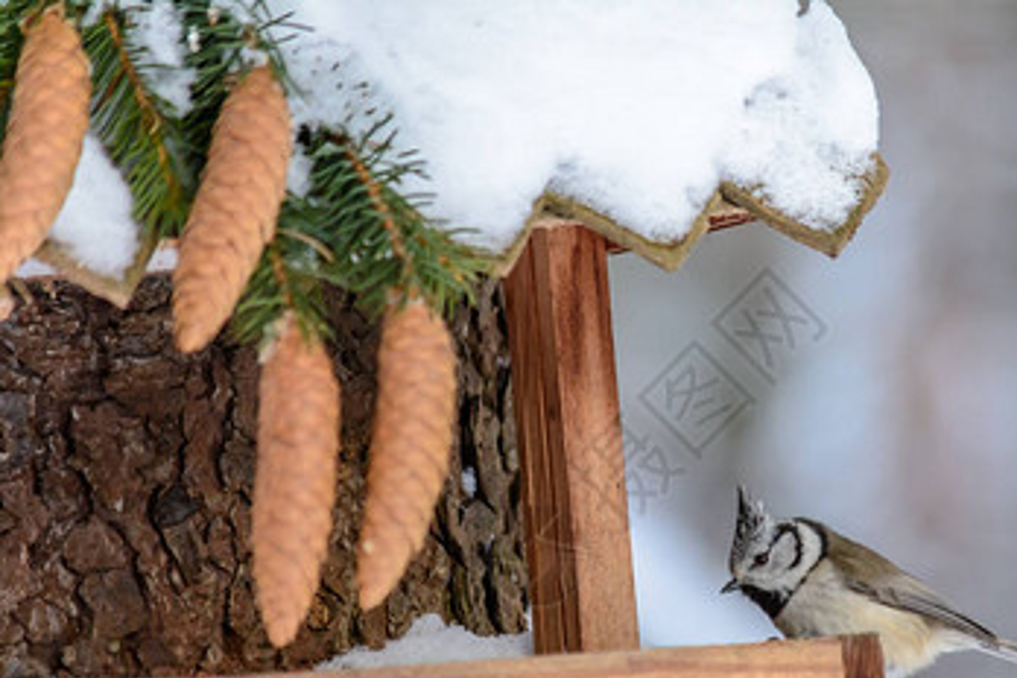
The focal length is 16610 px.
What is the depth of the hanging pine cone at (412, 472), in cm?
516.4
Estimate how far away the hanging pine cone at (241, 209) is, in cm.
517.0
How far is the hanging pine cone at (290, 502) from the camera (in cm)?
515.4
